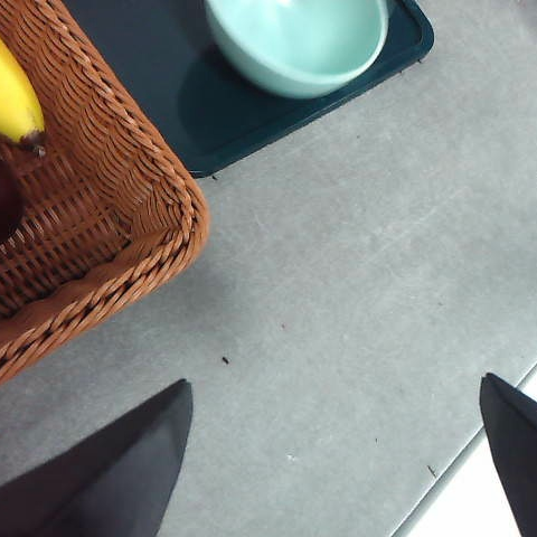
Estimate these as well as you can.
In its own frame, the gripper should go toward the banana by 169 millimetres left and 59 millimetres up.
The horizontal offset in the image from the tool tip to the dark tray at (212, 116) is 88 millimetres left.
The dark tray lies at roughly 349 millimetres from the camera.
